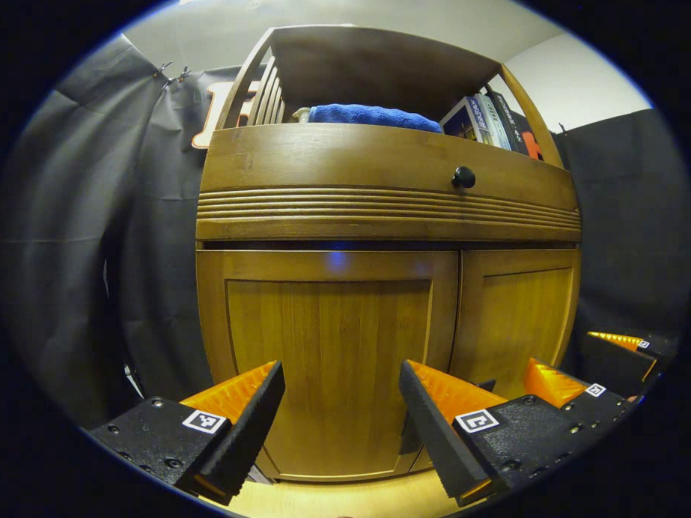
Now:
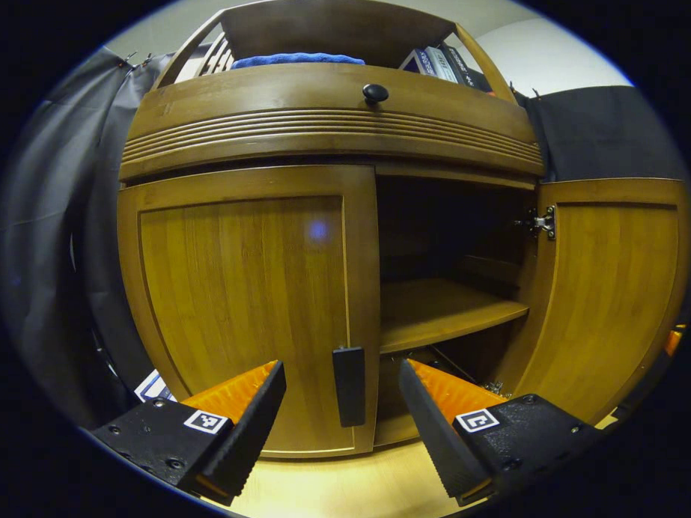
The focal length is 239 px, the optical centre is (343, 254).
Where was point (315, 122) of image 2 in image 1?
[410, 206]
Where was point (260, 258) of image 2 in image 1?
[357, 332]
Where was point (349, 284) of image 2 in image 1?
[427, 350]
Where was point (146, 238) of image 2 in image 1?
[235, 305]
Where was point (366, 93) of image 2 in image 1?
[457, 177]
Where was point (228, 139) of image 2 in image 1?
[326, 216]
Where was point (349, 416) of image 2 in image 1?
[403, 450]
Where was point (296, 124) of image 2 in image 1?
[393, 207]
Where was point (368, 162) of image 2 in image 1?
[453, 247]
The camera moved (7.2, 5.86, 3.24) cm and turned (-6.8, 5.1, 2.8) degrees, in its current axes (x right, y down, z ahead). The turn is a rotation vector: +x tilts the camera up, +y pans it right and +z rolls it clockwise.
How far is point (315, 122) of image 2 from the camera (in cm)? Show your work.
Match in image 1: (410, 206)
Lens distortion: too large to triangulate
Depth ≈ 19.8 cm
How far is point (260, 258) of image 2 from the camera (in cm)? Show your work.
Match in image 1: (357, 332)
Lens distortion: too large to triangulate
Depth ≈ 21.0 cm
